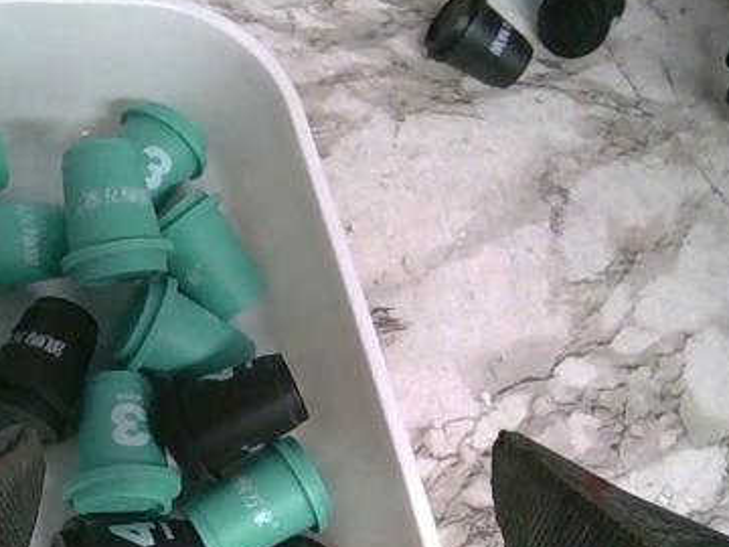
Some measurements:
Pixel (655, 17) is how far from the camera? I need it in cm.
47.8 cm from the camera.
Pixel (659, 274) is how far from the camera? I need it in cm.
40.0 cm from the camera.
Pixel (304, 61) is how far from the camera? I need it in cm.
36.4 cm from the camera.
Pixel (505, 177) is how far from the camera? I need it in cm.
38.4 cm from the camera.
